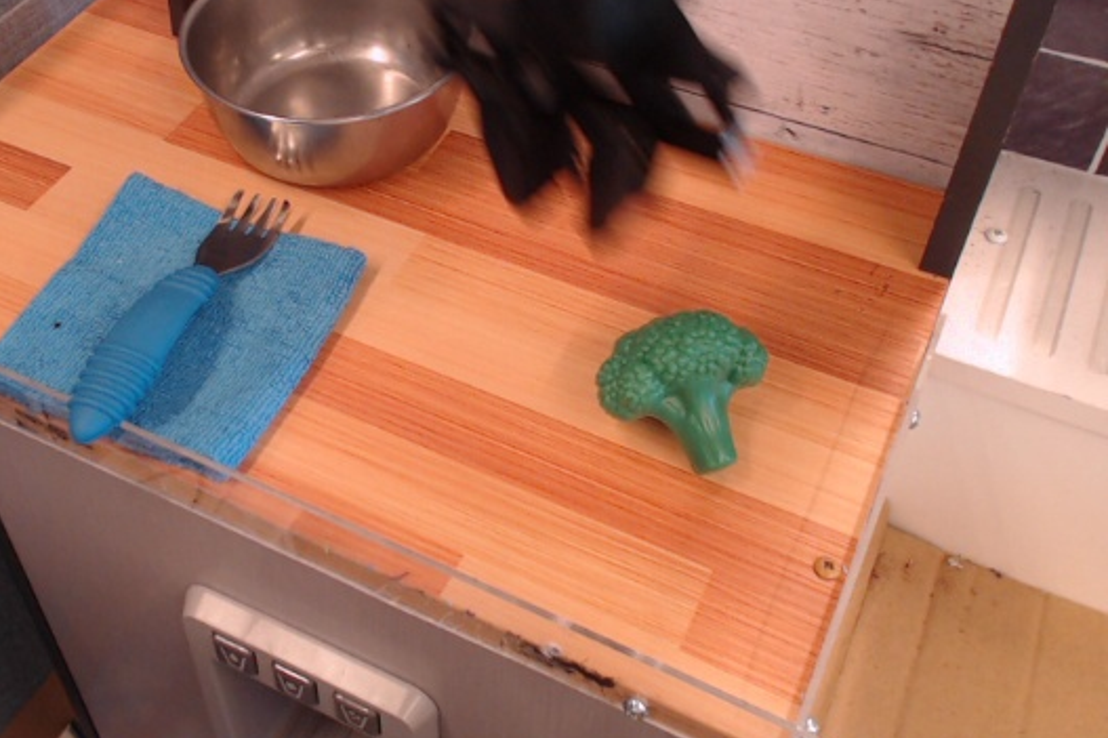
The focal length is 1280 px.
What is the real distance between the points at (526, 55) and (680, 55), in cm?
4.2
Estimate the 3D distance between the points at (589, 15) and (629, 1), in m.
0.014
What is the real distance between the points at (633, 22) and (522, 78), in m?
0.043
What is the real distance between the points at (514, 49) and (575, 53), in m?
0.022
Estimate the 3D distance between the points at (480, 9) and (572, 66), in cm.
4.0
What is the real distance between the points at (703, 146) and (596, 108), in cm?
3.4
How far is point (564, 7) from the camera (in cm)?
33.6
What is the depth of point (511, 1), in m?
0.373
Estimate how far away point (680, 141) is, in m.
0.349
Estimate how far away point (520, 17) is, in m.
0.349
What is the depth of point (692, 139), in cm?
34.8
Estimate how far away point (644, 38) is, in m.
0.353
